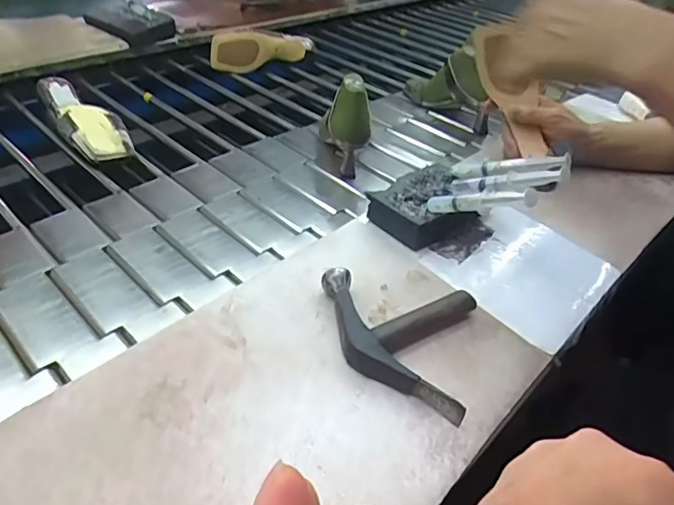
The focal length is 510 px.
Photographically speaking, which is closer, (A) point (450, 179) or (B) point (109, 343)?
(B) point (109, 343)

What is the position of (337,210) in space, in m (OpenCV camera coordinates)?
(0.000, -0.056, 0.681)

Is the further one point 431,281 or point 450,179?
point 450,179

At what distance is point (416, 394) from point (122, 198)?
1.572 feet

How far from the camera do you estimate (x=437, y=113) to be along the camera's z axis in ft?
3.124

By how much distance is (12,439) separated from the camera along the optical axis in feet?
1.135

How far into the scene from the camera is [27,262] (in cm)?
55.8

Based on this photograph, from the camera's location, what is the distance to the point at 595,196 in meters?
0.652

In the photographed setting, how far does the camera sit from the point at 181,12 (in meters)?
1.270

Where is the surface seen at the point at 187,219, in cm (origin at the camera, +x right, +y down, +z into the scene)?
(-18.9, -4.2, 64.9)

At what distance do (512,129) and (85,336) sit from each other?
0.559 metres

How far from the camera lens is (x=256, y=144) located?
2.684ft

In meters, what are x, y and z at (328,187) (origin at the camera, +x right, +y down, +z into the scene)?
(-0.012, -0.094, 0.743)

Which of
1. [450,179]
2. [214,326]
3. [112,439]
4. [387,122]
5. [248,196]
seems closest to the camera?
[112,439]

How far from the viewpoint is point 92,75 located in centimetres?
100.2

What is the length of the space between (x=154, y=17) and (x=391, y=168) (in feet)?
2.105

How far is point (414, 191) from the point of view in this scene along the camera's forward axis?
1.878 ft

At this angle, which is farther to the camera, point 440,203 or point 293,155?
point 293,155

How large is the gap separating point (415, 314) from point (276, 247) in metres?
0.228

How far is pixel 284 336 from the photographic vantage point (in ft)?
1.432

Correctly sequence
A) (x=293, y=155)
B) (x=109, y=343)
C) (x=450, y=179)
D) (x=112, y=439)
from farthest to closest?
(x=293, y=155) → (x=450, y=179) → (x=109, y=343) → (x=112, y=439)

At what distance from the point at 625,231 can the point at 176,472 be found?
1.885 ft

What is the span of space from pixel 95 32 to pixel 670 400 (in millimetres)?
1211
